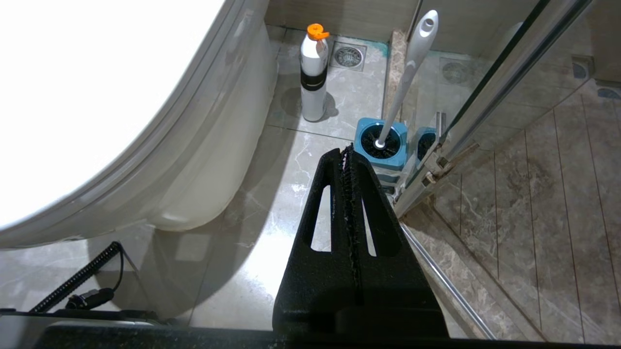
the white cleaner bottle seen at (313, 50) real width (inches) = 2.1
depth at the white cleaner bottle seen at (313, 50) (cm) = 60.7
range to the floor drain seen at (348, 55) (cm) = 89.0
